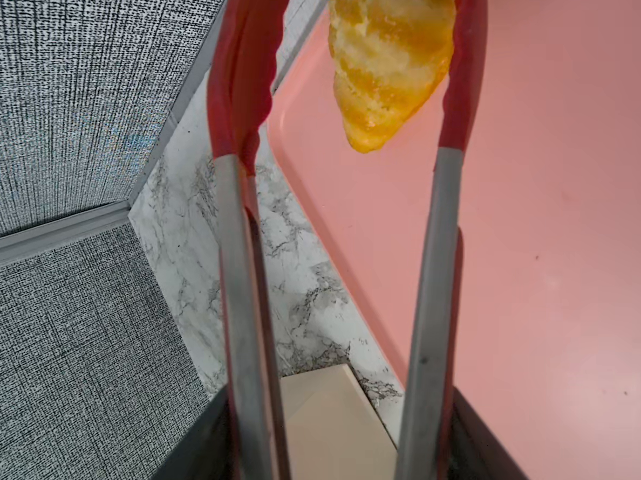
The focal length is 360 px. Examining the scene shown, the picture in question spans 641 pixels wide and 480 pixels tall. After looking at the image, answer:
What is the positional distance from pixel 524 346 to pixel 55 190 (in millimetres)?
676

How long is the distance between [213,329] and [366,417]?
329mm

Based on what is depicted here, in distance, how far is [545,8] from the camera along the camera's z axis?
5.29 inches

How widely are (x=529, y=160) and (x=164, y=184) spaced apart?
0.488 metres

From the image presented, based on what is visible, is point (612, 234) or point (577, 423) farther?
point (577, 423)

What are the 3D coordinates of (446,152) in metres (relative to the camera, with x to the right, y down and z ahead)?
(0.031, -0.020, 0.084)

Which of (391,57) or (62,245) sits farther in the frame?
(62,245)

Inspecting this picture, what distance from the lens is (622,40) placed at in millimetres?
122

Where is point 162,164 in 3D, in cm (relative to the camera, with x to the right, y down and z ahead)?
(-21.6, -10.0, 50.5)

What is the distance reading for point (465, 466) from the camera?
0.077m

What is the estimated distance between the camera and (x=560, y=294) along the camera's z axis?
17.7cm

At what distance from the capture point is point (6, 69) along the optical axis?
1.028ft

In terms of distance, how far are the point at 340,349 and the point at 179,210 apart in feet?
1.007

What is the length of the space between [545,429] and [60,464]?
30.32 inches

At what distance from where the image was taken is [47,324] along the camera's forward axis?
2.294 ft

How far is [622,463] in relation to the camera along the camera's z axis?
18.7cm

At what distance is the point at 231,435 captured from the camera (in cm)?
8.6

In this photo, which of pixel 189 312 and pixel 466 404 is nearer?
pixel 466 404

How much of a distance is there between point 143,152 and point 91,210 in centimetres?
25.5

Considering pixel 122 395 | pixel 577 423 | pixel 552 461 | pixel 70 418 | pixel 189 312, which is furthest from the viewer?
pixel 122 395

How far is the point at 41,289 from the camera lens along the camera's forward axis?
0.703m

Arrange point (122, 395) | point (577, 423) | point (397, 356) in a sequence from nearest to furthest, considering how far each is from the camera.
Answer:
point (577, 423)
point (397, 356)
point (122, 395)

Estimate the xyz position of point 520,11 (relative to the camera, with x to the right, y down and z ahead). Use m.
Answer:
(0.086, -0.092, 0.141)
